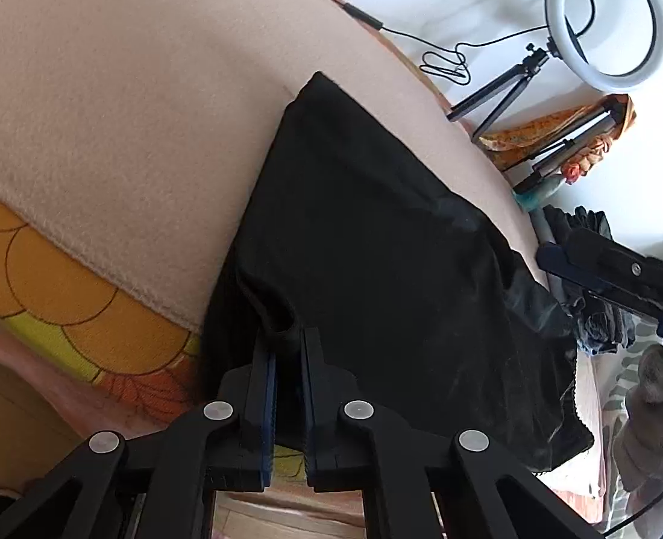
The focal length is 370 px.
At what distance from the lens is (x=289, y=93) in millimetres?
237

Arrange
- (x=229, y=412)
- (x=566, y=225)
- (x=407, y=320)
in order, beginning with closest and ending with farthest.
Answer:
1. (x=229, y=412)
2. (x=407, y=320)
3. (x=566, y=225)

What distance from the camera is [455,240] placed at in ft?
0.944

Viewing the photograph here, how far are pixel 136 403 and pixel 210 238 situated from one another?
0.073 m

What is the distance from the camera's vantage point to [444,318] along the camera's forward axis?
239 millimetres

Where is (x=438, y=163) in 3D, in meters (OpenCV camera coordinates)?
(0.118, -0.113, 0.382)

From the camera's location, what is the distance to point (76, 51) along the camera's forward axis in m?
0.128

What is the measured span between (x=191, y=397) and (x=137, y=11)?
0.227 m

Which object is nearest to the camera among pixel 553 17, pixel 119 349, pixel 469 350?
pixel 119 349

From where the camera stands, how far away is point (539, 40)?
1.614 feet

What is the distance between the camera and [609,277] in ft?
0.455

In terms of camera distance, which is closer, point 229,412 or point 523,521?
point 523,521

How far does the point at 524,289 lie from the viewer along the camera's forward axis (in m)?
0.342

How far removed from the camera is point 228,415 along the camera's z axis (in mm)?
75

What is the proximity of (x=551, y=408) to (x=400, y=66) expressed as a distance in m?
0.490

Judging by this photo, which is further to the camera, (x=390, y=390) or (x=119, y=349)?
(x=390, y=390)

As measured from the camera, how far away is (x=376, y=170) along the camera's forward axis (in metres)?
0.248

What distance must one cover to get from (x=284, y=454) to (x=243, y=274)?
73mm

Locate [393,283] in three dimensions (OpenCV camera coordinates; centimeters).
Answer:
(3.6, 0.8, 21.6)

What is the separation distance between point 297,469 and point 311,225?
0.117m

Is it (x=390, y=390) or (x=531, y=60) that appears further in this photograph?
(x=531, y=60)

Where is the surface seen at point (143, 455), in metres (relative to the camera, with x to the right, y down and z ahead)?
(-0.038, 0.039, 0.063)

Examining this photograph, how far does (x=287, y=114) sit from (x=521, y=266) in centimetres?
26.7
